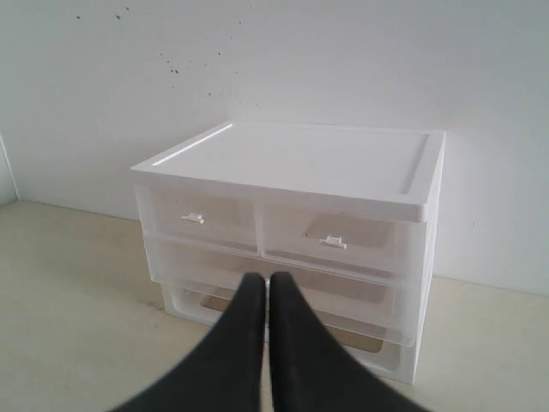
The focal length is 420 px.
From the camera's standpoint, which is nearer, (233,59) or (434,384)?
(434,384)

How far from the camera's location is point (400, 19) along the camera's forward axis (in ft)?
1.817

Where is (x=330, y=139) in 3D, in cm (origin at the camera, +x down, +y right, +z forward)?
(-7.0, 8.2, 60.2)

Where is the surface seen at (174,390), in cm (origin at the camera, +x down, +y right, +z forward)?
(3.0, -1.5, 6.4)

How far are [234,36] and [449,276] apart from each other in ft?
1.651

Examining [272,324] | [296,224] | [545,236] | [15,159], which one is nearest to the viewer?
[272,324]

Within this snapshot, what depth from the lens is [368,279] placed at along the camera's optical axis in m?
0.448

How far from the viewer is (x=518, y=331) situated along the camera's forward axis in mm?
554

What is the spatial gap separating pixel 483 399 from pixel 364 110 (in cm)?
38.9

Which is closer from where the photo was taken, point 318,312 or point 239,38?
point 318,312

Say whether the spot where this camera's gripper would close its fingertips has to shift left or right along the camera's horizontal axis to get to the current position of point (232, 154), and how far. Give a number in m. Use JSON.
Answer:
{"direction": "left", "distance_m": 0.055}

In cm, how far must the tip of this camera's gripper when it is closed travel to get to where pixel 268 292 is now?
1.8

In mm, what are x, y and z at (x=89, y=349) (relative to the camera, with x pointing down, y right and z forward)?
(214, -244, 567)

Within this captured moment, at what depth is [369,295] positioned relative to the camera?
46.7cm

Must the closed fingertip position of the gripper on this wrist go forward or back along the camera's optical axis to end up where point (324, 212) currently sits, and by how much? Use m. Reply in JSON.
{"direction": "forward", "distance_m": 0.314}

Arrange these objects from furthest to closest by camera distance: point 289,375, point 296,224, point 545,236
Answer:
point 545,236 > point 296,224 > point 289,375

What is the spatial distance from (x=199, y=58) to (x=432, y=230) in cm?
45.0

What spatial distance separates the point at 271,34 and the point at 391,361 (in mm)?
476

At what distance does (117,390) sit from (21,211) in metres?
0.675

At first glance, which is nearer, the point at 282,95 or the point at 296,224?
the point at 296,224

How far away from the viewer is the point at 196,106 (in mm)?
740

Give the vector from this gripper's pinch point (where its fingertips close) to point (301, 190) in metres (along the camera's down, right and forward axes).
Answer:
(-0.030, 0.030, 0.318)

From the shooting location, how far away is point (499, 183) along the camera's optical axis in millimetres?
582

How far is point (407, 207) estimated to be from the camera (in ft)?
1.288

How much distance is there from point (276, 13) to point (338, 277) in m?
0.389

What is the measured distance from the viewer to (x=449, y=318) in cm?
58.5

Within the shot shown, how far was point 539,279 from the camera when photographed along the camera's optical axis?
610 millimetres
